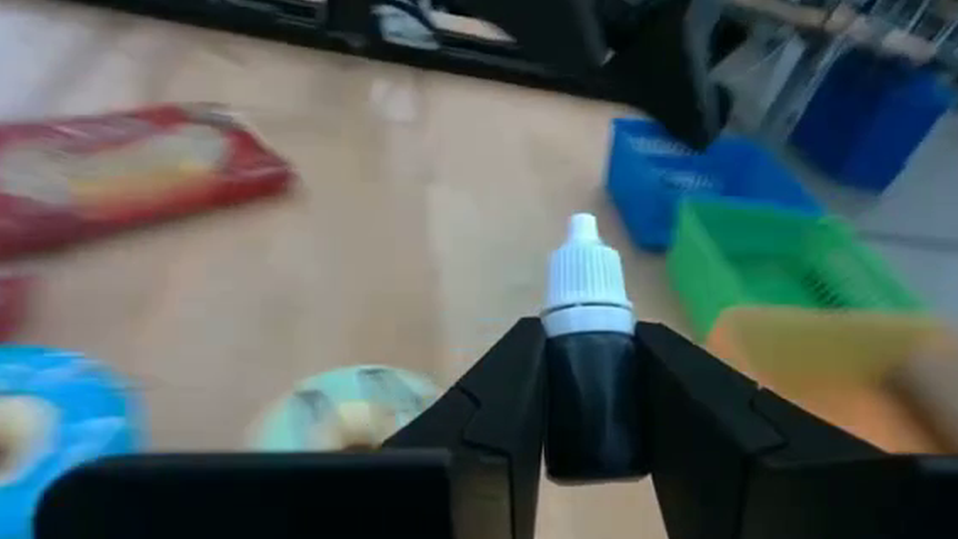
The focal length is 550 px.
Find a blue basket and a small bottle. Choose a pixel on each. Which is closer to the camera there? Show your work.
Blue basket: at (739, 178), depth ≈ 49.9 cm
Small bottle: at (595, 451), depth ≈ 8.7 cm
Comparison: 8.7 < 49.9
Answer: small bottle
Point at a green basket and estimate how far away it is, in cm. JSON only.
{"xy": [757, 254], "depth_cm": 42.5}
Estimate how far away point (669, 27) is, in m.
0.204
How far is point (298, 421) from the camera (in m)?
0.208
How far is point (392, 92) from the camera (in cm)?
49.9
